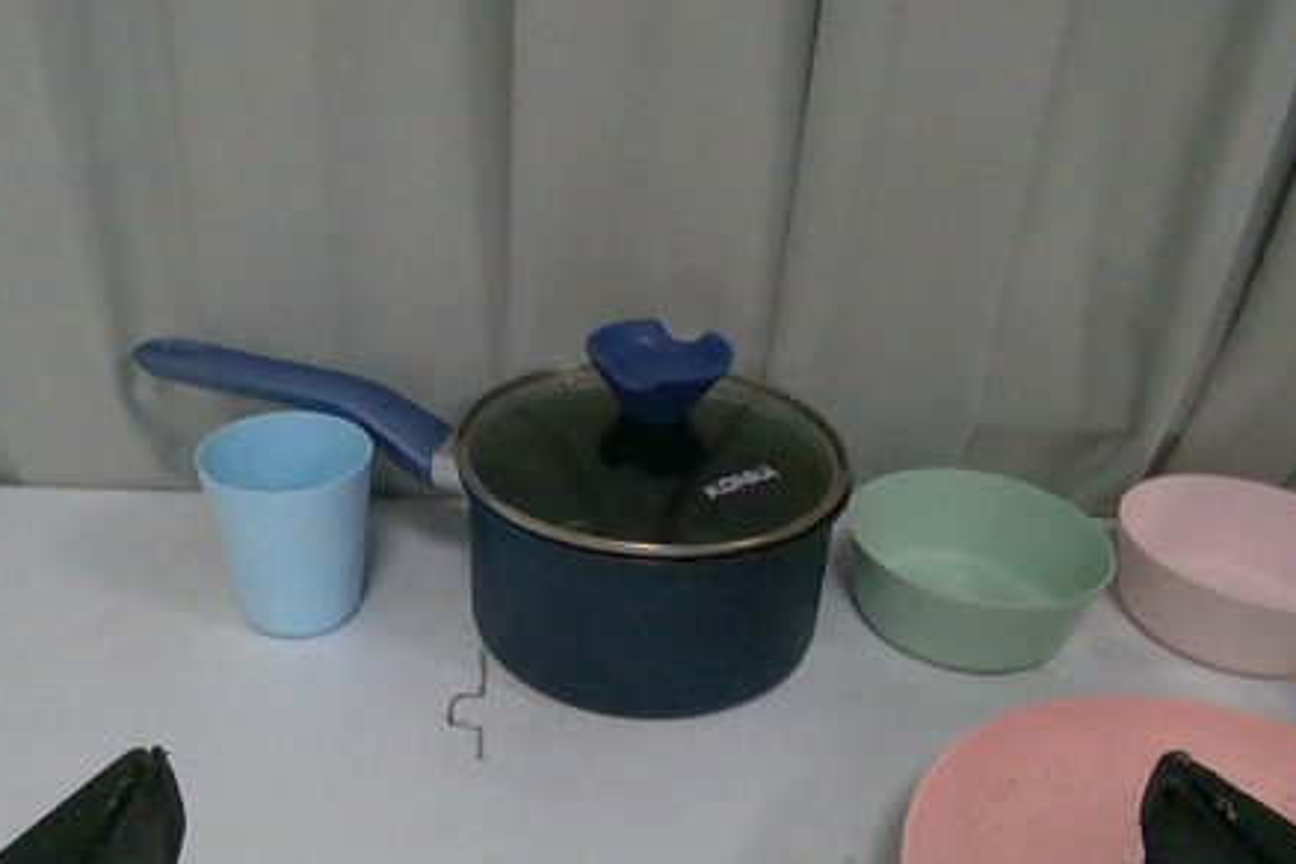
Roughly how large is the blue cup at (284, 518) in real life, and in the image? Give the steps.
Real span ≈ 10.2 cm
Opposite edges: (284, 412), (284, 634)
Span in pixels = 634 - 412 = 222 px
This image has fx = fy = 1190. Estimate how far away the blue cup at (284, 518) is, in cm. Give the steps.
Distance from the camera = focal length * real span / span in pixels = 1190 * 10.2 / 222 = 54.7 cm
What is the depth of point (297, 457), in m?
0.55
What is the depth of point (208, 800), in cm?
45.5
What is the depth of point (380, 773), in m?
0.47
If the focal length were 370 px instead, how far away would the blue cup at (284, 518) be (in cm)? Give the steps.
Distance from the camera = focal length * real span / span in pixels = 370 * 10.2 / 222 = 17.0 cm
